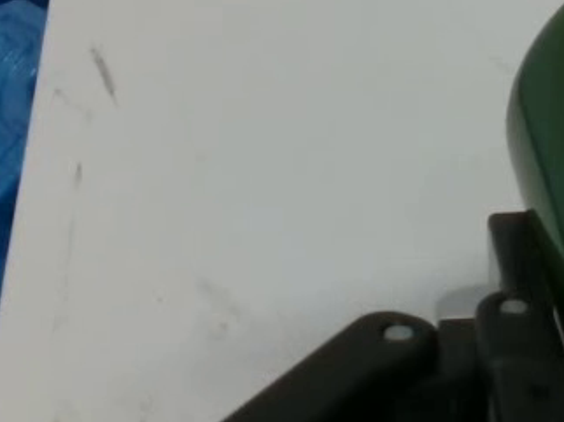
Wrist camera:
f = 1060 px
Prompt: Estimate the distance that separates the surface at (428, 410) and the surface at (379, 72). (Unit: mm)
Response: 233 millimetres.

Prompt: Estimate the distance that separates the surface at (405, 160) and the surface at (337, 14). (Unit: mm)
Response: 76 millimetres.

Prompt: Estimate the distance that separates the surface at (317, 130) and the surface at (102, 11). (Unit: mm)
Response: 133 millimetres.

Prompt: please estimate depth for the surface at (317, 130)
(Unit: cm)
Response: 36.1 centimetres.

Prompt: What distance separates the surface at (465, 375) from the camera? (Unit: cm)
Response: 13.9 centimetres.

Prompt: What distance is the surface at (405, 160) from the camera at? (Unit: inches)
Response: 13.3 inches.

